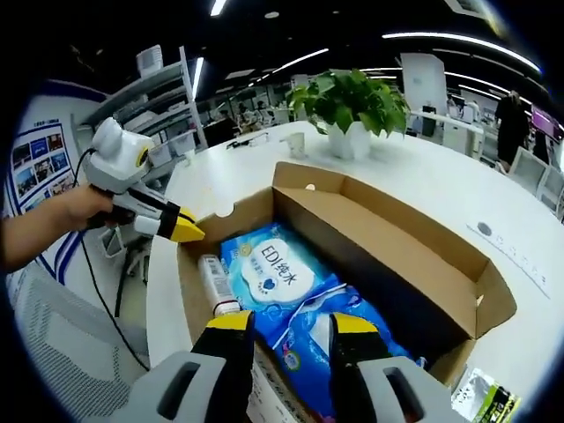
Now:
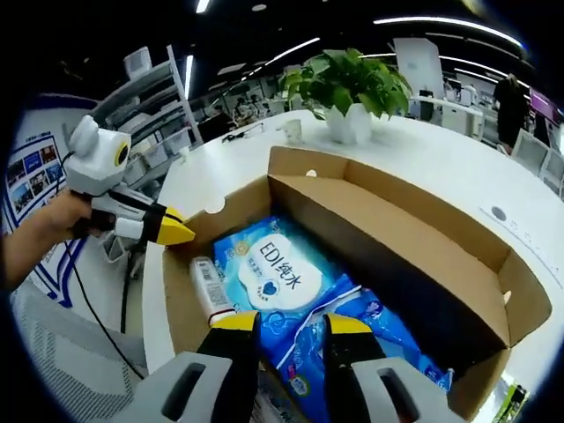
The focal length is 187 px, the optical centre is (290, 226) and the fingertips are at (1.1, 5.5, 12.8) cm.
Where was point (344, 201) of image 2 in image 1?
[338, 214]
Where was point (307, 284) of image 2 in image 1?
[301, 281]
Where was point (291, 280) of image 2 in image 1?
[287, 278]
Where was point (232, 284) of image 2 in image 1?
[235, 279]
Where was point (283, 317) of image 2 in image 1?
[279, 308]
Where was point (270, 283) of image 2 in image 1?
[269, 279]
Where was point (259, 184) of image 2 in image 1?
[264, 194]
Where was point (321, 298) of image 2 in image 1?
[312, 292]
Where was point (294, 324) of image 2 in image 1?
[289, 313]
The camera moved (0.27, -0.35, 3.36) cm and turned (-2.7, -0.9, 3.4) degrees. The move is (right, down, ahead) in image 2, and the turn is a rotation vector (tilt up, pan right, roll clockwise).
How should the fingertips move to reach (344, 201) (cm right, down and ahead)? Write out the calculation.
Same point in image 1: (338, 214)
Lens distortion: small
Without the rotation = (338, 214) rotated by (2.7, 0.9, -3.4) degrees = (340, 202)
Parallax in x = 340 − 344 = -4 px, too small to triangulate
Estimated depth ≈ 18.2 cm
Right of the camera ≈ 5.4 cm
Down from the camera ≈ -2.6 cm
Offset = (right, down, depth) − fingertips = (5.4, -2.6, 18.2) − (1.1, 5.5, 12.8) = (4.3, -8.1, 5.4) cm
Between the fingers? no
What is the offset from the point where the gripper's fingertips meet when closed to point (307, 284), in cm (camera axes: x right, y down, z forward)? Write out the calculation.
Same point in image 1: (301, 281)
Lens distortion: small
Without the rotation = (301, 281) rotated by (2.7, 0.9, -3.4) degrees = (307, 271)
Parallax in y = 271 − 284 = -13 px
Pixels from centre = 271 − 226 = 45 px
Depth = (focal length × move down − pixels from centre × move ahead) / parallax = (187 × (-0.35) − 45 × 3.36) / (-13) = (-65.45 − 151.2) / (-13) = -216.65 / (-13) = 16.7 cm
Right of the camera ≈ 1.6 cm
Down from the camera ≈ 5.3 cm
Offset = (right, down, depth) − fingertips = (1.6, 5.3, 16.7) − (1.1, 5.5, 12.8) = (0.5, -0.2, 3.9) cm
Between the fingers? no
